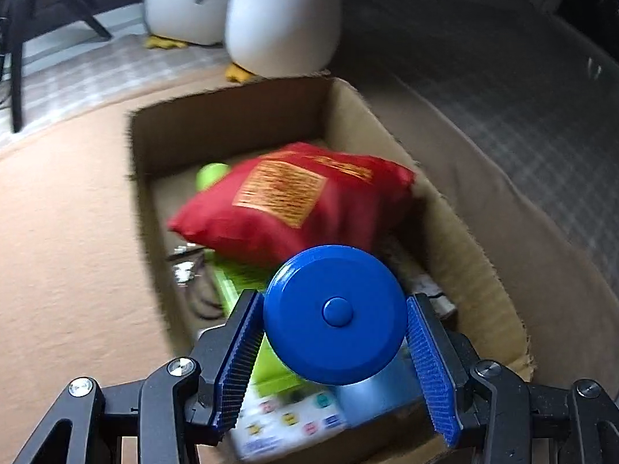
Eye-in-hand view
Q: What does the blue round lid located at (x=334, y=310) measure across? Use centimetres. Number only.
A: 5
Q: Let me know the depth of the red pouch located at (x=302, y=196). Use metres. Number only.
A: 0.18
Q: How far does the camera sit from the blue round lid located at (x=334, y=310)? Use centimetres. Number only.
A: 10
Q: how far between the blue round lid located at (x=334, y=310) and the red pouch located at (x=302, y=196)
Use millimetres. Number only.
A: 81
